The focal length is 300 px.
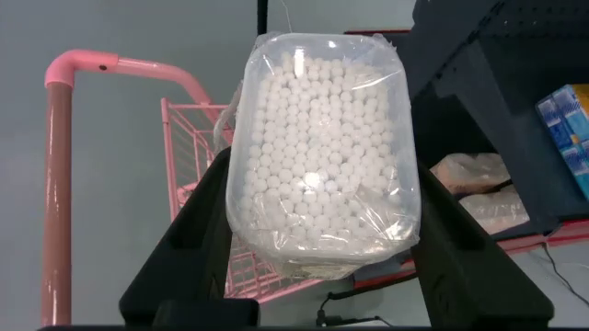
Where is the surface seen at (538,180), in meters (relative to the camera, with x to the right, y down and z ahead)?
(0.321, 0.014, 0.385)

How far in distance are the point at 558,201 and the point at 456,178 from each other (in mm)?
262

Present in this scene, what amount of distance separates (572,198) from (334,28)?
153.1 cm

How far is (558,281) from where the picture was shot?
1.264 m

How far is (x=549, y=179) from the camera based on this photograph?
38.7cm

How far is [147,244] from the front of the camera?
3.695ft

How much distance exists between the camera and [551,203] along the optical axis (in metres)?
0.376

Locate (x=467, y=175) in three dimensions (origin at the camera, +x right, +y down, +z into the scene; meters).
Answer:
(0.378, 0.011, 0.644)

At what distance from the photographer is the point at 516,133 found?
0.404 m

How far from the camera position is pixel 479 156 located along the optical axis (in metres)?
0.665

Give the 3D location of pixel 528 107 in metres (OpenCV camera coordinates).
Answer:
(0.339, -0.090, 0.424)

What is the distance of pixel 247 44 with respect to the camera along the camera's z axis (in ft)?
5.117

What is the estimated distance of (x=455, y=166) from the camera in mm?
641

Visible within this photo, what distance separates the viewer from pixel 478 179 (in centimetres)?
64.8
